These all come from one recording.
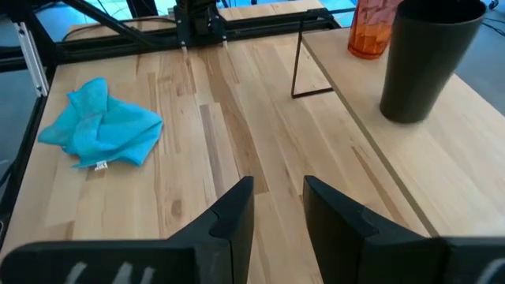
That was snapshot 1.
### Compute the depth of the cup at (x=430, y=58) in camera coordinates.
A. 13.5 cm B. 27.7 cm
B

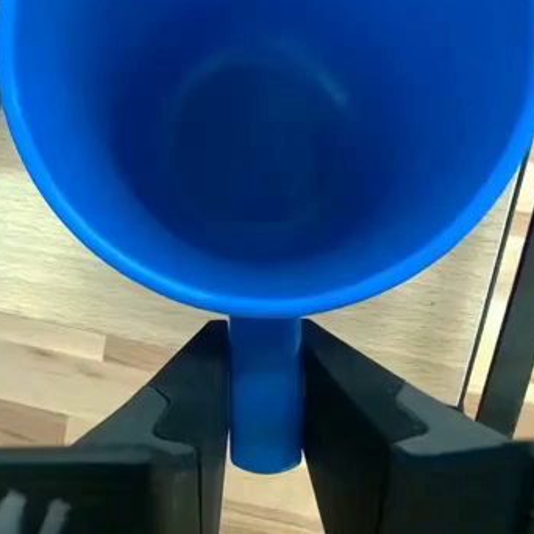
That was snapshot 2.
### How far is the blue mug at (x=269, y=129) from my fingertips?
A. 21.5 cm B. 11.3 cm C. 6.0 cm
C

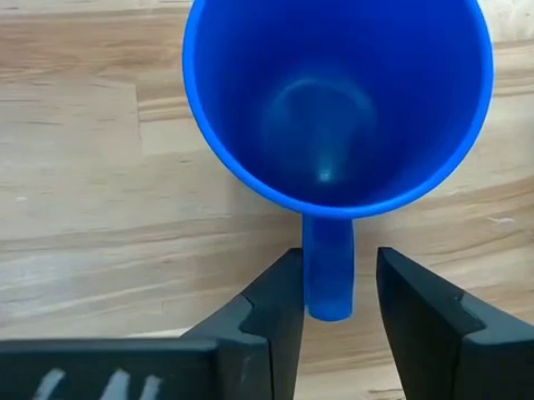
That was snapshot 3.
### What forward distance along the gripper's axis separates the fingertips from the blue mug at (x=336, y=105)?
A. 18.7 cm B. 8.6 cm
B

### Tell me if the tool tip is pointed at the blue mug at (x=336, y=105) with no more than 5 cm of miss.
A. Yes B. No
A

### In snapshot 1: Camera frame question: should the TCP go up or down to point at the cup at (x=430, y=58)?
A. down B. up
B

